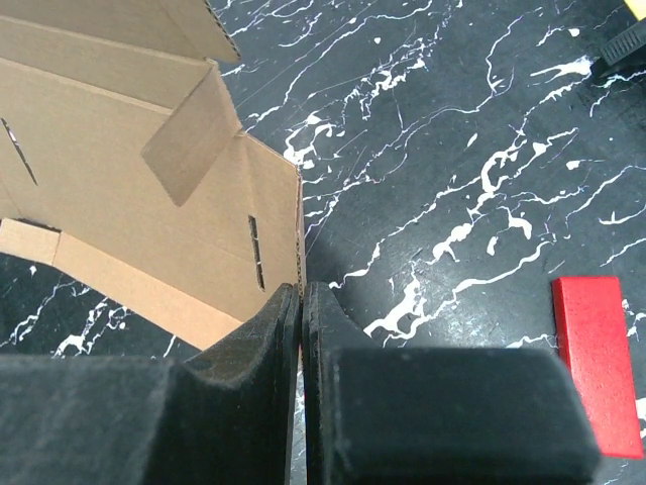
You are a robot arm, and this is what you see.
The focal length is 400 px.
### Give me the range from the camera to the point at x=368, y=81.
It's about 27.6 cm away.

### Give me the range from the camera to the point at x=333, y=68.
It's about 28.5 cm away.

### Give me the range from the camera to the point at x=19, y=114.
It's about 21.3 cm away.

### Give me the range from the camera to the point at x=25, y=348.
It's about 29.5 cm away.

### Give me the range from the camera to the point at x=506, y=56.
It's about 25.7 cm away.

